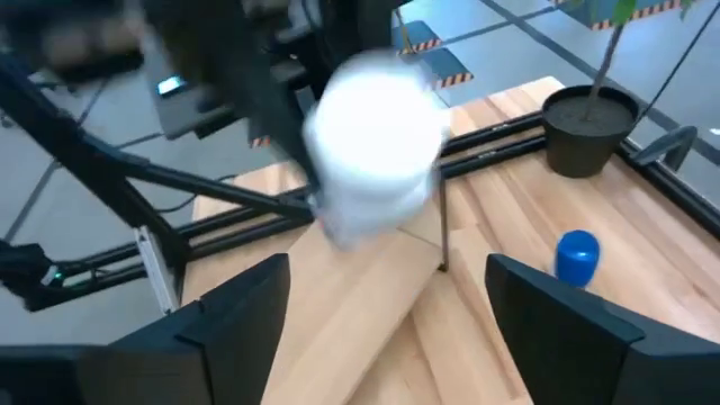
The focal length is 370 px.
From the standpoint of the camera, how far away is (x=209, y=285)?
22.79 inches

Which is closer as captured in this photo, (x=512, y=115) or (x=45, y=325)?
(x=512, y=115)

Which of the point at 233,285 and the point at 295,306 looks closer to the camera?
the point at 233,285

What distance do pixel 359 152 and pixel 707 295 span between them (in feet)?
1.67

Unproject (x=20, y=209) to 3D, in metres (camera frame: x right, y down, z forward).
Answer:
(-2.199, 0.033, 2.363)

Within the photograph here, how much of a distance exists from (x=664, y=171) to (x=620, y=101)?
0.381 feet

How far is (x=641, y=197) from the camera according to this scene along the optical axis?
51.3cm

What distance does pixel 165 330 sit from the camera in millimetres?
61

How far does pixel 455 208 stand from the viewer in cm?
57.2

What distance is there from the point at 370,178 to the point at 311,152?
2.4 cm

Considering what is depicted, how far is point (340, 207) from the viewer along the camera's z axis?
14.3 centimetres

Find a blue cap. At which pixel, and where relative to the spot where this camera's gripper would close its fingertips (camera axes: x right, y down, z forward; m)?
[577, 258], offset (0.218, 0.037, 0.268)

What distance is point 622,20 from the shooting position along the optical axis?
35.3cm

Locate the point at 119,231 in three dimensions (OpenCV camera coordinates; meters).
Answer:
(-1.314, 0.146, 2.001)

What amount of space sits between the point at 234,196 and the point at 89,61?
1.348 ft

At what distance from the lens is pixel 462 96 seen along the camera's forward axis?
7.316 ft

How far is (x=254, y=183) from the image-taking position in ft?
2.34

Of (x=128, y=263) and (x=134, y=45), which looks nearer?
(x=134, y=45)
